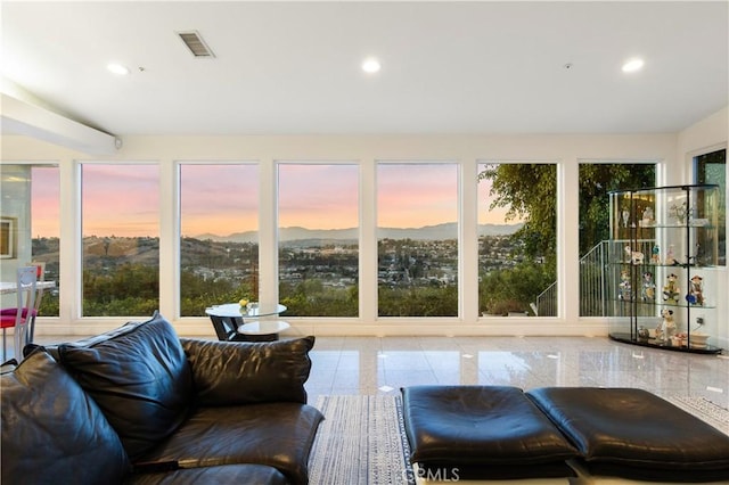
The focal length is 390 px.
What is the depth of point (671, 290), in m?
4.770
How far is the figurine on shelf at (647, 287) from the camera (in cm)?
489.8
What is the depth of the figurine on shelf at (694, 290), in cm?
456.6
